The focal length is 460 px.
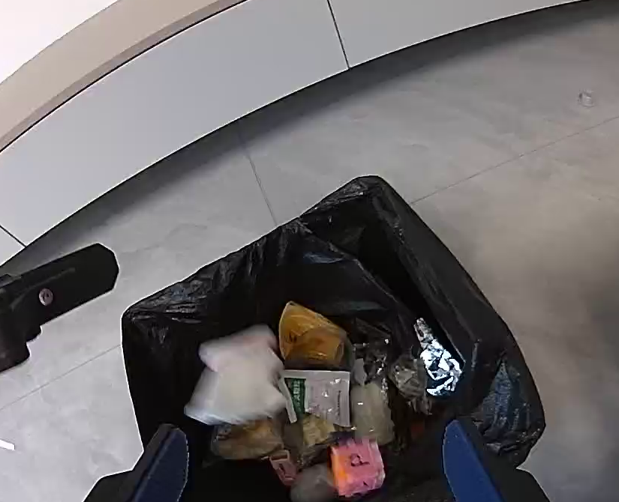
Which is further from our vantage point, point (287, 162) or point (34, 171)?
point (287, 162)

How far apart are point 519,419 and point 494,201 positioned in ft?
1.364

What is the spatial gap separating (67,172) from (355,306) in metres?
0.454

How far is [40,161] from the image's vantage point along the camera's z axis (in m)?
0.564

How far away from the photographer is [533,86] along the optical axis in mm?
762

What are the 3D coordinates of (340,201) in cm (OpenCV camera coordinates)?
(3.2, -5.2, 47.6)

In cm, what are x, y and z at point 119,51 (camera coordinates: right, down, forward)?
(-23.8, -26.1, 50.9)

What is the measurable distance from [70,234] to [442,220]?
74.2 centimetres

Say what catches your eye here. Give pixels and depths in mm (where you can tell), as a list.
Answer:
- black-lined trash bin (503, 393): 326 mm
- pink puzzle cube (357, 466)
- yellow wrapper (312, 333): 517 mm

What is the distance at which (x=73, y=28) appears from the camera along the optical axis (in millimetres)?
624

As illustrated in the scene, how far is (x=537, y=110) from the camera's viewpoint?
72.7 centimetres

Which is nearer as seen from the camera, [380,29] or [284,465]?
[284,465]

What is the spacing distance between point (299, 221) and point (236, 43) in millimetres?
271

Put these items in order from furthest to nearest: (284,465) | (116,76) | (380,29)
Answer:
(380,29) → (116,76) → (284,465)

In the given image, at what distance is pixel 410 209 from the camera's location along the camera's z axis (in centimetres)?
44.2

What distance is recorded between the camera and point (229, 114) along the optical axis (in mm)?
644

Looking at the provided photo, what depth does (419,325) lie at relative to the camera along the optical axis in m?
0.471

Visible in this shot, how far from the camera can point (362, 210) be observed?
480 mm
